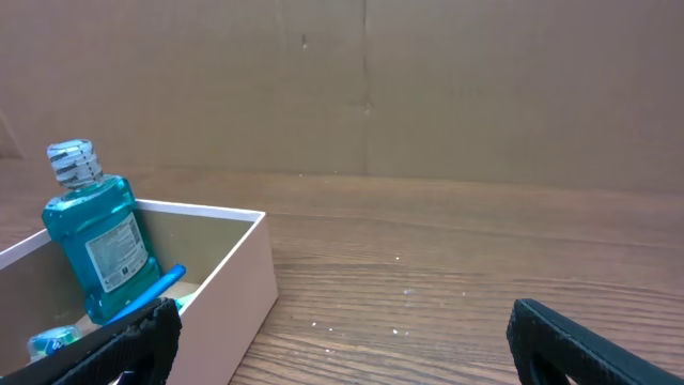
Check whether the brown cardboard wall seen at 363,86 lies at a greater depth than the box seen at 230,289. yes
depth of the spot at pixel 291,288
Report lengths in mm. Estimated at 376mm.
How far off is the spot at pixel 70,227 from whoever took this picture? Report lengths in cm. 28.0cm.
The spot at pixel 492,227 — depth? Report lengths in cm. The camera is 46.4cm from the spot at pixel 492,227.
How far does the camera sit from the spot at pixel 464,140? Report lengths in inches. 22.5in.
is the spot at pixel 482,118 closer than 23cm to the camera no
